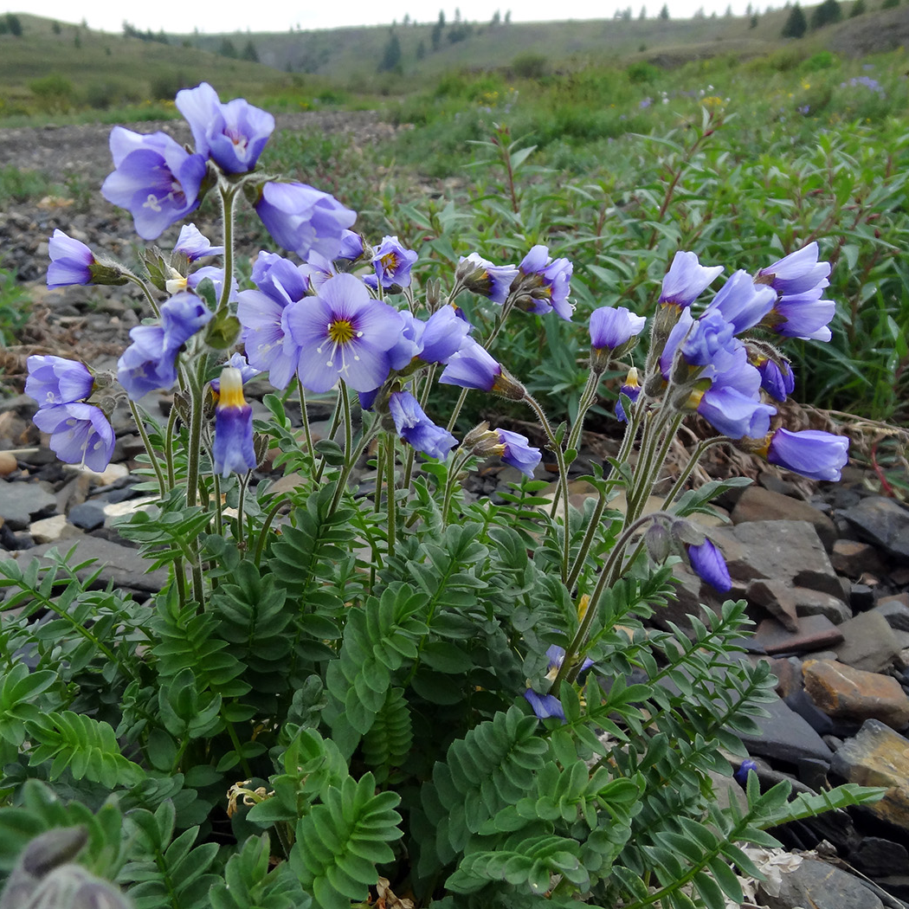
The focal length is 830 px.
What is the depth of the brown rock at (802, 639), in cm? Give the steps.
Edge pixels: (747, 644), (843, 638)
Actual size ≈ 3.5 cm
Size in the image = √((843 - 747)² + (644 - 638)²) = 96 px
Depth = focal length · actual size / size in the image = 830 · 3.5 / 96 = 30.3 cm
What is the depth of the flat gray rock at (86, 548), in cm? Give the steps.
Edge pixels: (21, 552), (157, 592)
Actual size ≈ 5.3 cm
Size in the image = √((157 - 21)² + (592 - 552)²) = 142 px
Depth = focal length · actual size / size in the image = 830 · 5.3 / 142 = 31.0 cm
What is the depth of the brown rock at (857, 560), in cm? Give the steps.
Edge pixels: (830, 555), (885, 568)
Actual size ≈ 2.5 cm
Size in the image = √((885 - 830)² + (568 - 555)²) = 57 px
Depth = focal length · actual size / size in the image = 830 · 2.5 / 57 = 36.4 cm
